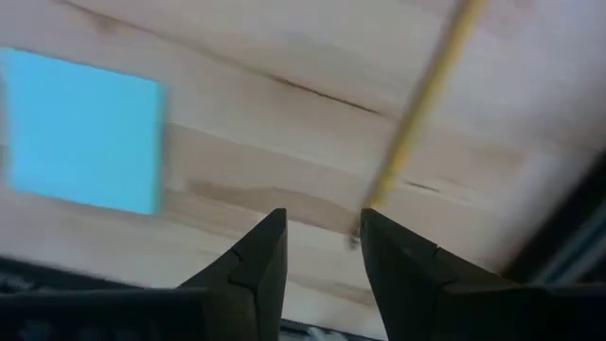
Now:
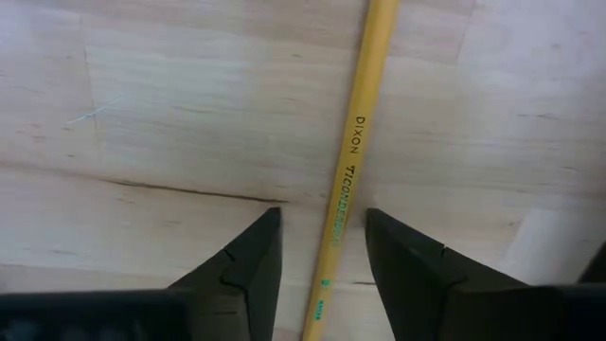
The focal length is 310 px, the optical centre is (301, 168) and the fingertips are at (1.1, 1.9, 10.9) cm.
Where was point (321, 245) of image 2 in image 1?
[393, 150]
